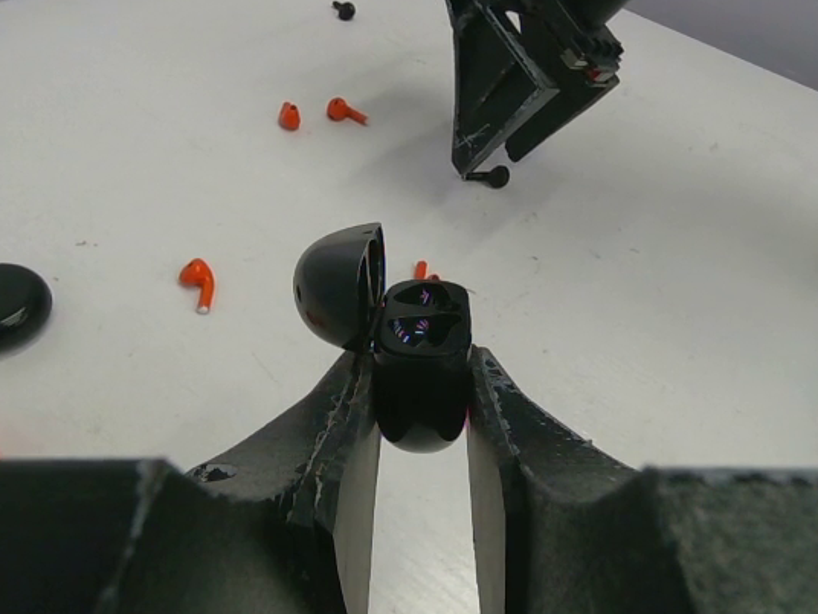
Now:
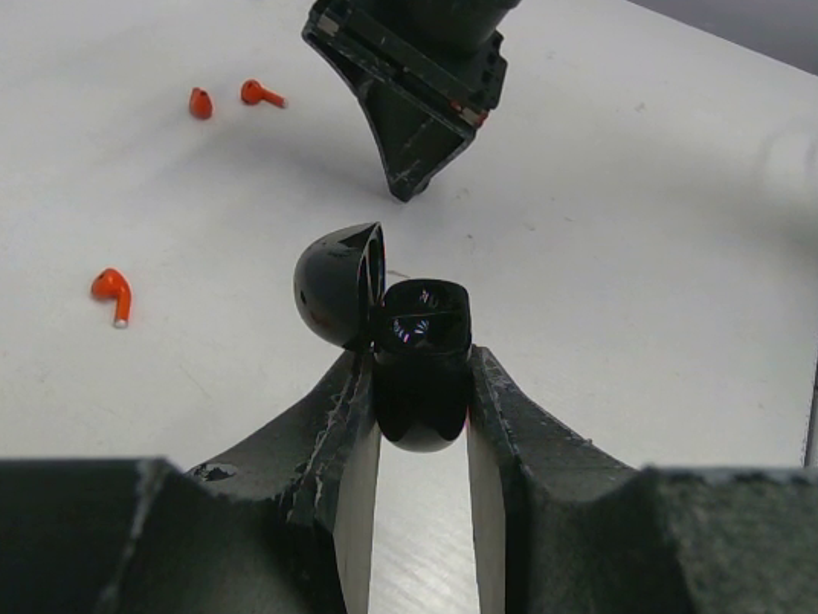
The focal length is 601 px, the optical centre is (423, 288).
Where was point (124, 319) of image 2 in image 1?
[206, 306]
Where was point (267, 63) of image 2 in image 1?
[355, 83]
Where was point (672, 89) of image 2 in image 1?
[747, 132]
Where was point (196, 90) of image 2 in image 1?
[286, 104]
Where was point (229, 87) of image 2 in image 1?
[317, 103]
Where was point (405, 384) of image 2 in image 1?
moved
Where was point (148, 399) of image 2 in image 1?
[223, 380]
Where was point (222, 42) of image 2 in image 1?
[313, 62]
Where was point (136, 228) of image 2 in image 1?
[223, 225]
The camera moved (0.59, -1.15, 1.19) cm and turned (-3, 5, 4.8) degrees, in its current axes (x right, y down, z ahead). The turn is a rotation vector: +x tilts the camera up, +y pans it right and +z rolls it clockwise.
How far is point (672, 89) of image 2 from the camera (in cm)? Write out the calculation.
Match in image 1: (747, 132)
Lens distortion: small
Corrected for the turn = (747, 132) rotated by (3, -5, -4.8) degrees = (672, 81)
Shift in y = 81 - 89 = -8 px, too small to triangulate
Estimated depth ~ 53.0 cm
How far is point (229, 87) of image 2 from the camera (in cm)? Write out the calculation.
Match in image 1: (317, 103)
Lens distortion: small
Corrected for the turn = (317, 103) rotated by (3, -5, -4.8) degrees = (242, 76)
Shift in x = 242 - 229 = 13 px
Pixels from centre = 242 - 423 = -181 px
Depth = (focal length * move right - pixels from centre * move ahead) / shift = (601 * 0.59 - (-181) * 1.19) / 13 = (354.59 - (-215.39)) / 13 = 569.98 / 13 = 43.8 cm
